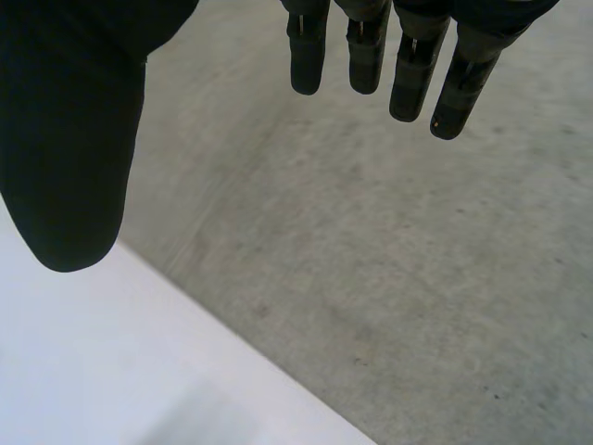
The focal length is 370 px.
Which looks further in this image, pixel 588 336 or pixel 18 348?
pixel 588 336

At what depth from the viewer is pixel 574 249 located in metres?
0.606

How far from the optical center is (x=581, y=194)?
600mm

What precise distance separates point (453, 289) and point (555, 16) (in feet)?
1.616

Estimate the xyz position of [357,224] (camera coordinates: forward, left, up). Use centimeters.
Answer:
(68.0, -11.9, -1.0)

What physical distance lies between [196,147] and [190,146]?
14 mm

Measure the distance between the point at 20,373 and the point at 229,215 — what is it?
0.418 metres

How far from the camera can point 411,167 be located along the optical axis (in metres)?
0.657

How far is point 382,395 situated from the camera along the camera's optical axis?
0.683 meters

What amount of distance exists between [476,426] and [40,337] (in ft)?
2.327

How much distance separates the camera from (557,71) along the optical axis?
60.3 cm

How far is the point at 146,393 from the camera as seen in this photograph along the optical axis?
0.455m

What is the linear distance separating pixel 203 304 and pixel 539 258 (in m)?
0.626

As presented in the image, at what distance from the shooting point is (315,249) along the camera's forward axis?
697 mm

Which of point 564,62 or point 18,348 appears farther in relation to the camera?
point 564,62

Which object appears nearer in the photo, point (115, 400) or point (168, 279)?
point (115, 400)

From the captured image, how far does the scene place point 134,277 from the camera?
0.684 meters

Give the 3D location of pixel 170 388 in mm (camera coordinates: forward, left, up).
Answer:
(487, 165, -227)

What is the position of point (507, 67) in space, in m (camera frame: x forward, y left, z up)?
(0.620, -0.367, 0.261)

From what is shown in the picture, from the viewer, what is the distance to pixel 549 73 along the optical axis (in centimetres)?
60.5

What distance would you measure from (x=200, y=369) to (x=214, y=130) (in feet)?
1.452
